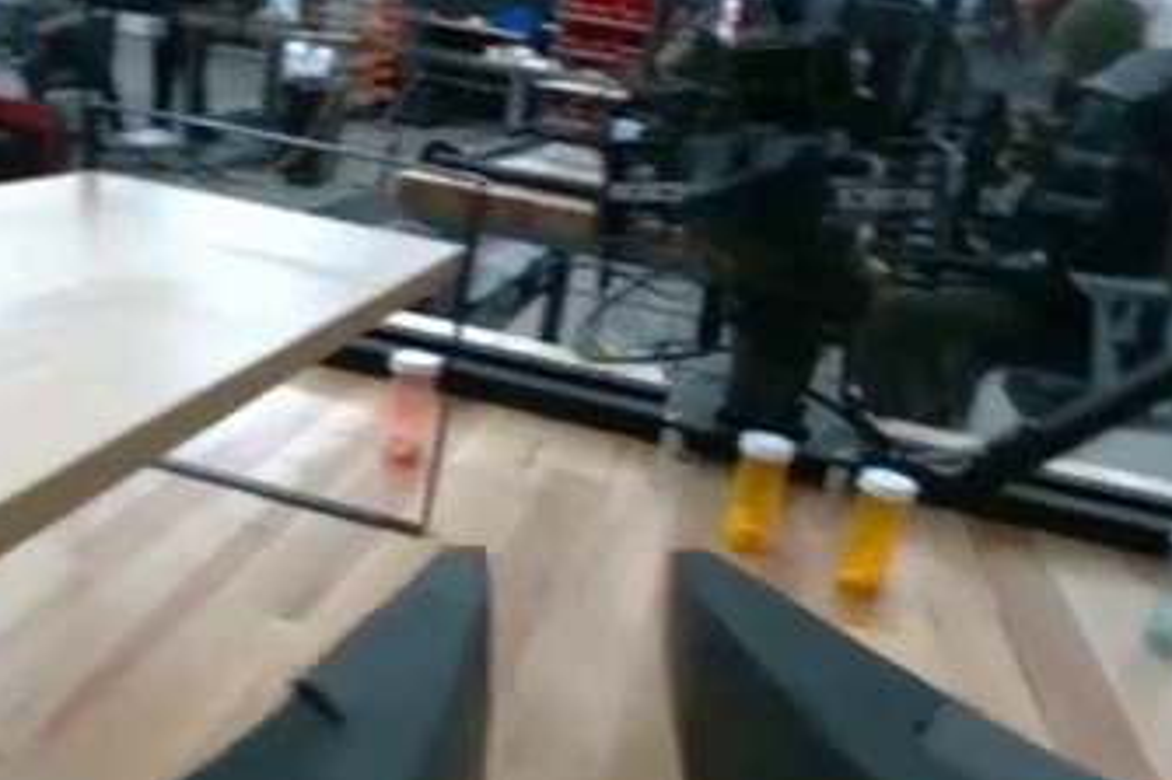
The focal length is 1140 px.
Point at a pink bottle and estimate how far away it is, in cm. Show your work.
Location: (411, 396)
Edge pixels: (409, 464), (416, 352)
Apparent size = sqrt((416 - 409)**2 + (464 - 352)**2) = 112 px
True size ~ 6.5 cm
Distance from the camera = focal length * true size / apparent size = 1140 * 6.5 / 112 = 66.2 cm
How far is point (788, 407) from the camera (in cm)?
74.4
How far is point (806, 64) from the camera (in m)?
0.564
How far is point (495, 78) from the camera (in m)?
4.217
